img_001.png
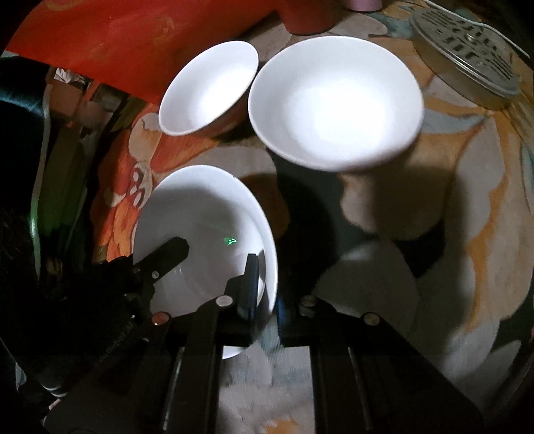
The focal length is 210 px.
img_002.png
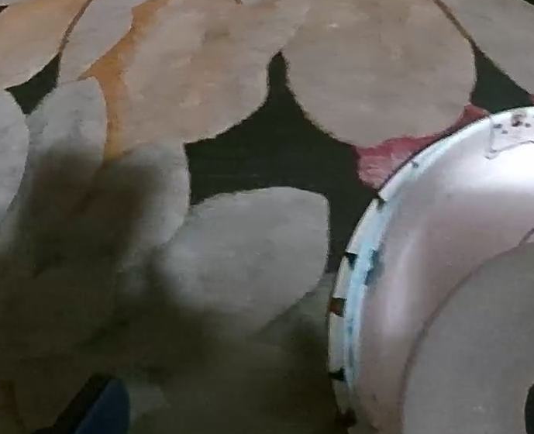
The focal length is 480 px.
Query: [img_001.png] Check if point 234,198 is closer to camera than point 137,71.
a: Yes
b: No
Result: a
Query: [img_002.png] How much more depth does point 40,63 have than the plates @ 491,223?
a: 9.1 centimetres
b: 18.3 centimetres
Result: a
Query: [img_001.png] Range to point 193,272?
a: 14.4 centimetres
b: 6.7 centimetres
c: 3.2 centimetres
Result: a
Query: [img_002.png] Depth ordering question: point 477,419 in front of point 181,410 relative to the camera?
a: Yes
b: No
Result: a
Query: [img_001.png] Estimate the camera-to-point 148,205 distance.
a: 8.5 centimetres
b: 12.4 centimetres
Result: b
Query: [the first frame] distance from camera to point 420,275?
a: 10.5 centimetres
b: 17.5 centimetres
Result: a
